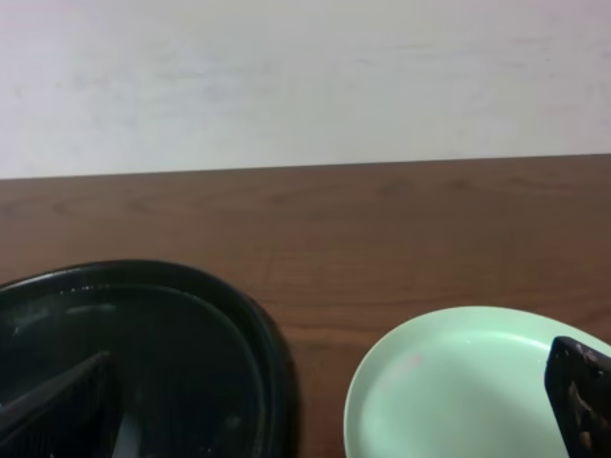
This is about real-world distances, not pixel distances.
The Euclidean distance from the spot at 349,299 to the spot at 379,369 measures 9.8 centimeters.
The distance from the camera to the spot at 379,369 is 27.7 centimeters.
From the camera's viewpoint, the closer of the spot at 290,302 and the spot at 291,30 is the spot at 290,302.
The direct distance between the spot at 290,302 and the spot at 291,30 works out to 35.4 centimeters.
The straight-line distance between the spot at 231,288 and the spot at 50,103 is 45.4 centimeters.
Looking through the camera, the spot at 231,288 is about 37.1 centimeters away.
The estimated depth of the spot at 50,103 from the camera is 62.0 centimeters.
